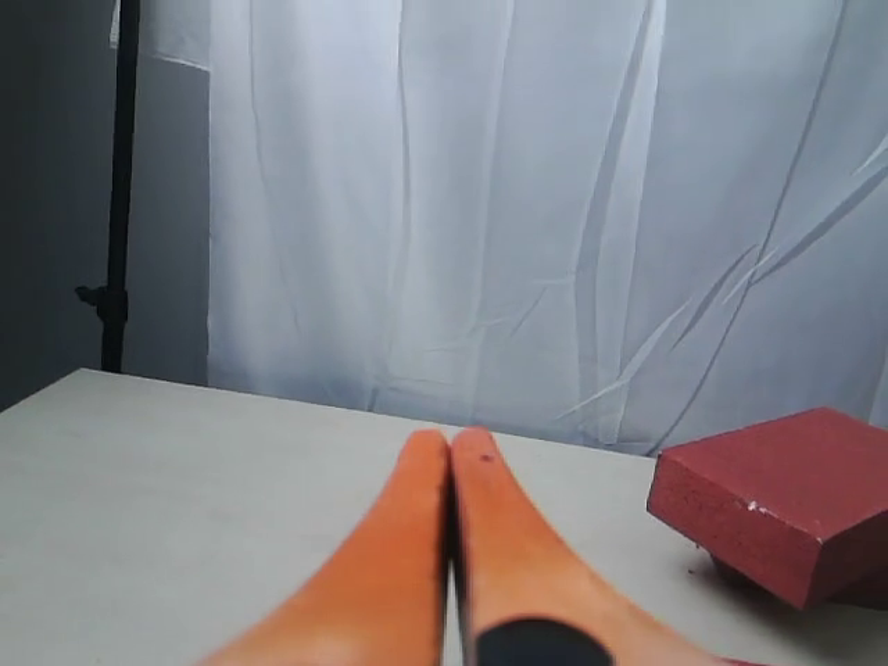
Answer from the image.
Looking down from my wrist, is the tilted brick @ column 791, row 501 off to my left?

No.

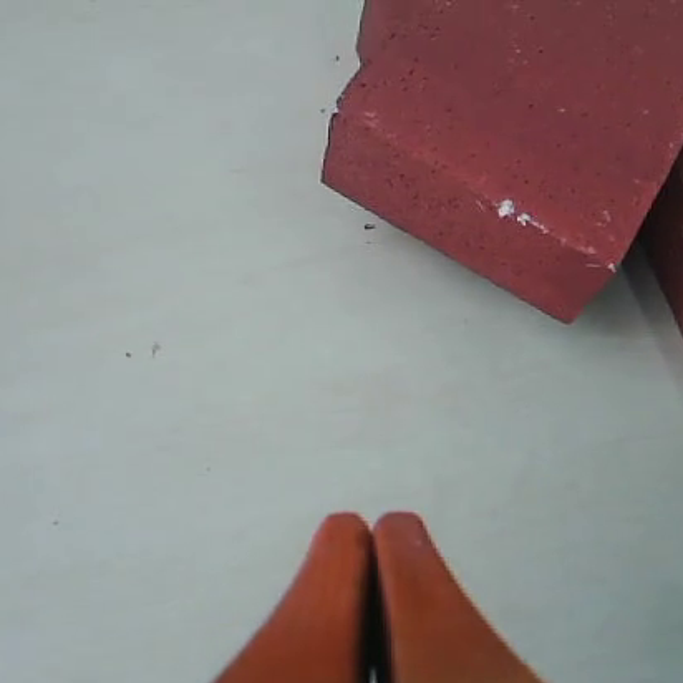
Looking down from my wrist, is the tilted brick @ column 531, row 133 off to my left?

No.

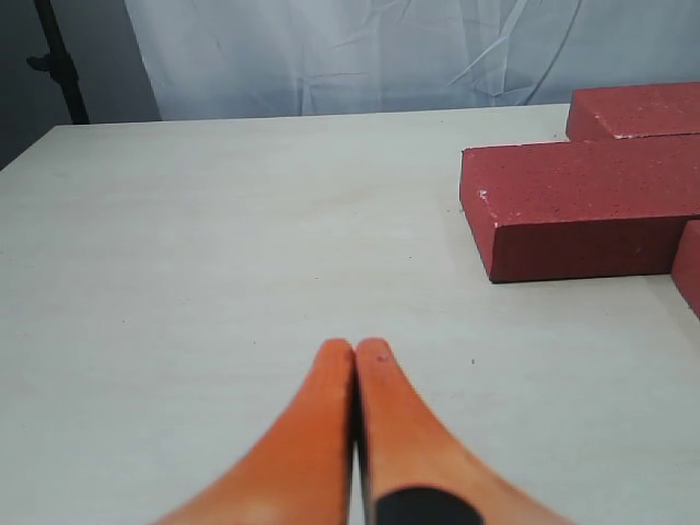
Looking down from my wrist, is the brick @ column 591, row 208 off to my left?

No.

